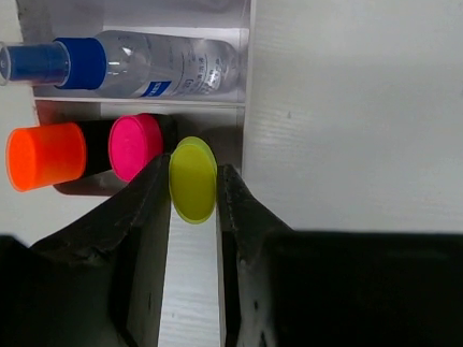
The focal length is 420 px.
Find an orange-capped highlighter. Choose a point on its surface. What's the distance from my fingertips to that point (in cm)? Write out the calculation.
Where the fingertips would meet: at (193, 170), depth ≈ 14.9 cm
Orange-capped highlighter: at (49, 154), depth ≈ 17.6 cm
Forward = object depth − fingertip depth = 17.6 − 14.9 = 2.7 cm
Right of the fingertips ≈ -6.1 cm
Down from the fingertips ≈ -0.4 cm
Straight-line distance = √(forward² + right² + down²) = √(2.7² + (-6.1)² + (-0.4)²) = 6.7 cm
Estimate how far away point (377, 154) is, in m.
0.264
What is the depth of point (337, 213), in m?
0.267
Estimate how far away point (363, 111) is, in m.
0.264
